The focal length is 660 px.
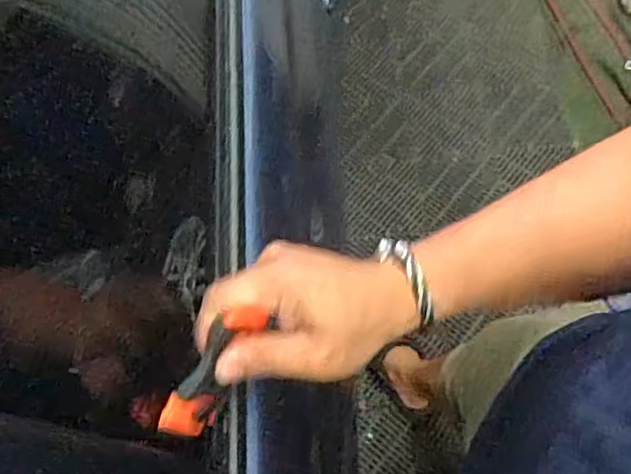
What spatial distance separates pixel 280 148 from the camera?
160.3cm

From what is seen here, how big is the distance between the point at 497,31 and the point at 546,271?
158.7 cm

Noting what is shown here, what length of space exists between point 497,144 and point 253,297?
56.48 inches

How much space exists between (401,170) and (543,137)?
0.386m

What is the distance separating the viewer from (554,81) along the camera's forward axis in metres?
1.766

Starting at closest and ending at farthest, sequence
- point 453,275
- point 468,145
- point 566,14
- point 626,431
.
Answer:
point 626,431
point 453,275
point 468,145
point 566,14

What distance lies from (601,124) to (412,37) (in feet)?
1.785

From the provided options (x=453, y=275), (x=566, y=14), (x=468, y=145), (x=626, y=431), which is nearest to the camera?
(x=626, y=431)

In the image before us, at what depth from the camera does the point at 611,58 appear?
1807 mm

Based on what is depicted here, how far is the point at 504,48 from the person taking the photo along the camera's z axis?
182.3cm

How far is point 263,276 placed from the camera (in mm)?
383

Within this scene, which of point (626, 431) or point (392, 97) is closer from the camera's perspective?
point (626, 431)

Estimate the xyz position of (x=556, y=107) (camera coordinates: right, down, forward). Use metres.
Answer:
(0.624, -0.335, 1.728)

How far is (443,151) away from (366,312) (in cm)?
133.6

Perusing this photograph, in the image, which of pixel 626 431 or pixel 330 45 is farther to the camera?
pixel 330 45

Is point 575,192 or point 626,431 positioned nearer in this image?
point 626,431

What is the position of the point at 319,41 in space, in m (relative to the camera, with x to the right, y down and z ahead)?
(0.012, -0.518, 1.744)

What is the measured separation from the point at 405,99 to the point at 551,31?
48.4 cm

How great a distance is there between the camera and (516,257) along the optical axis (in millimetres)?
427

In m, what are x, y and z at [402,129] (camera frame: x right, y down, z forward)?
(0.225, -0.277, 1.711)

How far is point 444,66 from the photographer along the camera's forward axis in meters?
1.800

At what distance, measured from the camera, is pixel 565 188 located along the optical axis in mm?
449

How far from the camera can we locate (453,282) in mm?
421
